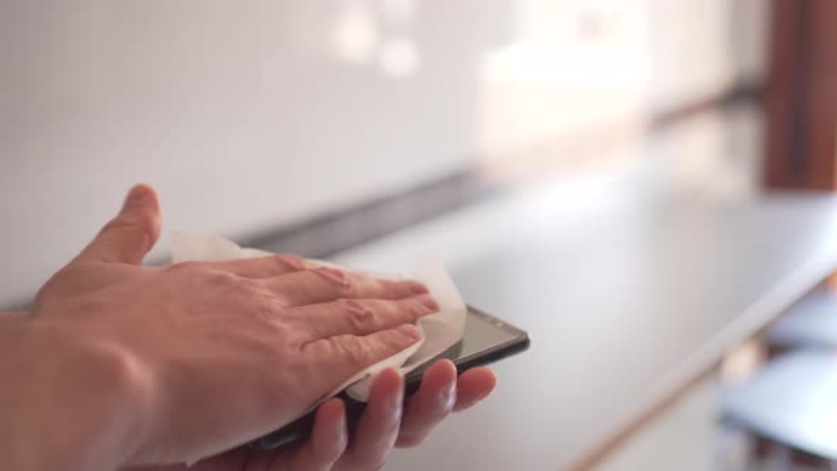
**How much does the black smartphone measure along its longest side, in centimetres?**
13.9 cm.

